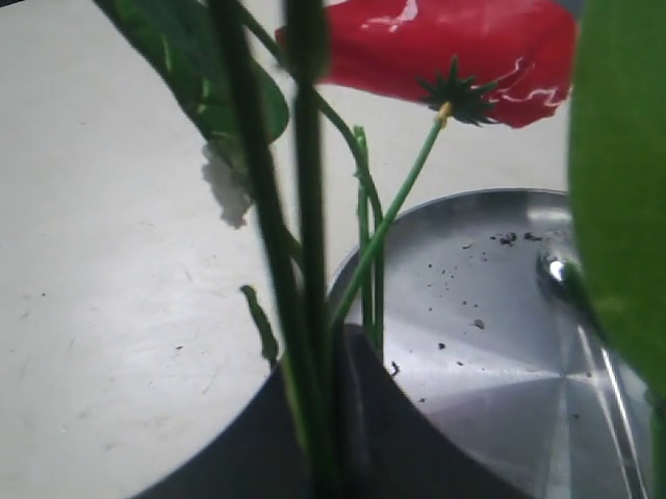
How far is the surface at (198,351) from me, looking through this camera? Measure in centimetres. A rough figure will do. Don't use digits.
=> twenty-seven centimetres
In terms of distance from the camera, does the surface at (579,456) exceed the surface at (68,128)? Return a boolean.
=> false
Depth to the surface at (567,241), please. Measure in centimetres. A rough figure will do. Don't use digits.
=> thirty centimetres
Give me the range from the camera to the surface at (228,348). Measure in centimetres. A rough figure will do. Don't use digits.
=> twenty-seven centimetres
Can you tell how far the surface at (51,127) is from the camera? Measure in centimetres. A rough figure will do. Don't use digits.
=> forty-two centimetres
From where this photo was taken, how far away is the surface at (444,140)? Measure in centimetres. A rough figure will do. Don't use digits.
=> thirty-eight centimetres
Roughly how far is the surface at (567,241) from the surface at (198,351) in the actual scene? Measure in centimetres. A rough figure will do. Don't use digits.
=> twenty-two centimetres
